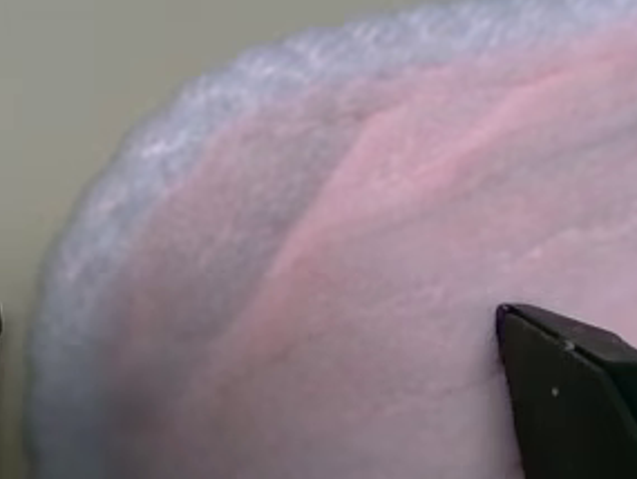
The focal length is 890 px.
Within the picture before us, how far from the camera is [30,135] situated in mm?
147

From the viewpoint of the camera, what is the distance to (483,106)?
14.4cm

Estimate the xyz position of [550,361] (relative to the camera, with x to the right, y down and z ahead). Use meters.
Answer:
(0.027, 0.015, 0.110)

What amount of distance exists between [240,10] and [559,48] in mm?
57

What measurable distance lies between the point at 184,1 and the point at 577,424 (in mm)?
106

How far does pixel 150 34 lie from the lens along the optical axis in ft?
0.530

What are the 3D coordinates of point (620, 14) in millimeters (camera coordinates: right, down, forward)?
(49, -37, 157)

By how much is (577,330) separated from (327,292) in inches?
1.39

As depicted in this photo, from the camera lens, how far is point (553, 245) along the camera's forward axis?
5.69 inches

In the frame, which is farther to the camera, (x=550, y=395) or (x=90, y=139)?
(x=90, y=139)

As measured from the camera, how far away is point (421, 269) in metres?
0.137

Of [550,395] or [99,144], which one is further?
[99,144]

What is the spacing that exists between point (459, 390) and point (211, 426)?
36 mm

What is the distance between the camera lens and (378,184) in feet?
0.450

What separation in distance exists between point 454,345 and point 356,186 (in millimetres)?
27

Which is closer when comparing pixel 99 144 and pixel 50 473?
pixel 50 473

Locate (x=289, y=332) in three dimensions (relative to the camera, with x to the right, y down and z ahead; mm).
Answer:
(-5, 14, 129)

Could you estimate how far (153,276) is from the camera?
0.120m

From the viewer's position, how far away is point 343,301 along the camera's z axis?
13.2cm

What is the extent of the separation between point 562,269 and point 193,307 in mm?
58

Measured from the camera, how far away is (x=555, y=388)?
0.355ft
